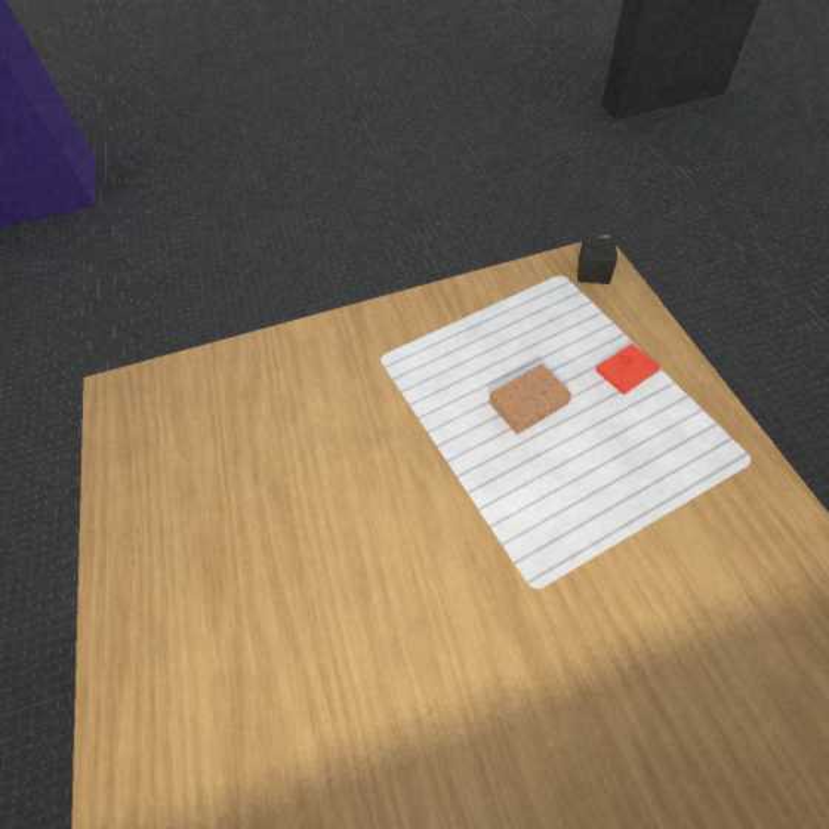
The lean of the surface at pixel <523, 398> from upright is 90 deg.
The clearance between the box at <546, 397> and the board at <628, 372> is 6cm.
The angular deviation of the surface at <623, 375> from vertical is 89 deg.
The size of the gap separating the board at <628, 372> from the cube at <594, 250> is 12cm.
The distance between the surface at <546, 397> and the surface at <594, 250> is 25cm.
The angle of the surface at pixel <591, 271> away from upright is 0 deg.
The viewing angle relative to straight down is 34 deg.
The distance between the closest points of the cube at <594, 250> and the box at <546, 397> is 18cm.
